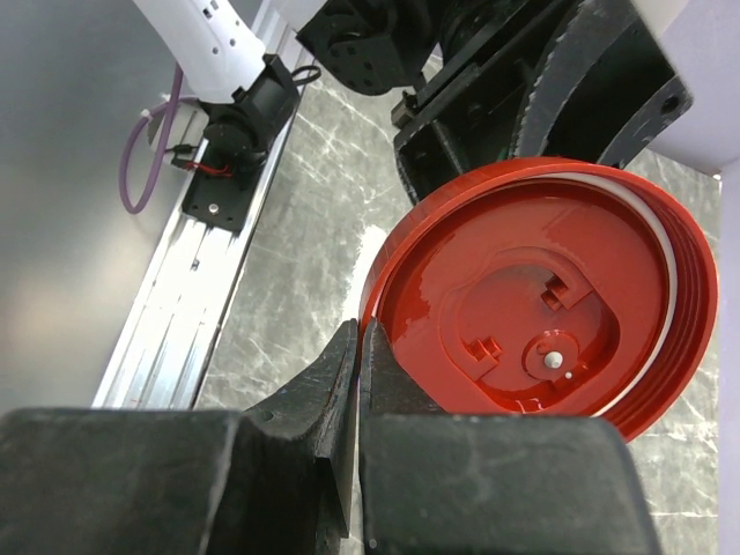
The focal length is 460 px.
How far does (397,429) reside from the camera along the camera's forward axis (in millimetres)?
33

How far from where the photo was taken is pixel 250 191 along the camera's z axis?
536 mm

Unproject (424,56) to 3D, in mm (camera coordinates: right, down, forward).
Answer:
(28, -134, 277)

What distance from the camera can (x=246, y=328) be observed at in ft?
1.662

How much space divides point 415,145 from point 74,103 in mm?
499

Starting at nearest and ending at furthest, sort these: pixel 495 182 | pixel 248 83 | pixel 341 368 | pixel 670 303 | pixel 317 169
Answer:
pixel 341 368
pixel 495 182
pixel 670 303
pixel 248 83
pixel 317 169

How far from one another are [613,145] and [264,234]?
1.388ft

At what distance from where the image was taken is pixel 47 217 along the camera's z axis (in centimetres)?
47.6

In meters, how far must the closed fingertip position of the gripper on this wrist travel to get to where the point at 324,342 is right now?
0.387

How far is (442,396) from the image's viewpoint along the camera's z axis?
165mm

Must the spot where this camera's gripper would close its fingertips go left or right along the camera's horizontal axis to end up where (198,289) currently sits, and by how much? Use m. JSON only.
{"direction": "left", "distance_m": 0.194}

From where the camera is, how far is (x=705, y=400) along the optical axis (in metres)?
0.660

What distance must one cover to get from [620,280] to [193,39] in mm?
365

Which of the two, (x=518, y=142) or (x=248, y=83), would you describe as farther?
(x=248, y=83)

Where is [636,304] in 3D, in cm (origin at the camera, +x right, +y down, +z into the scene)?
(8.8, 1.0, 15.4)

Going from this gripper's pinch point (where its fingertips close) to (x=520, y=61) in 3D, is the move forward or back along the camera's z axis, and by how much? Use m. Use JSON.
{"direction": "forward", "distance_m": 0.020}

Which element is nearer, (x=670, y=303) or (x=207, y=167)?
(x=670, y=303)

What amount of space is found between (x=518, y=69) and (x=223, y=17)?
0.295 metres

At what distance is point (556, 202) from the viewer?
13.9 centimetres

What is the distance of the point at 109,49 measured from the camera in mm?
536

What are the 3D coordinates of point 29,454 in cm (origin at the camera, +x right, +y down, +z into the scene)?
(-2.5, 1.3, 3.2)

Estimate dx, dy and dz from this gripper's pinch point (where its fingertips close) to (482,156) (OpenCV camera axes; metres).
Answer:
(0.047, -0.066, 0.032)

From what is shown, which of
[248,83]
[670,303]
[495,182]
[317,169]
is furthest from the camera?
[317,169]

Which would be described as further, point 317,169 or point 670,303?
point 317,169

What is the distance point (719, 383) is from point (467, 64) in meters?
0.725

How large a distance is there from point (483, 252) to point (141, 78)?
55.6 cm

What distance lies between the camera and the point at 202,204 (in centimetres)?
51.6
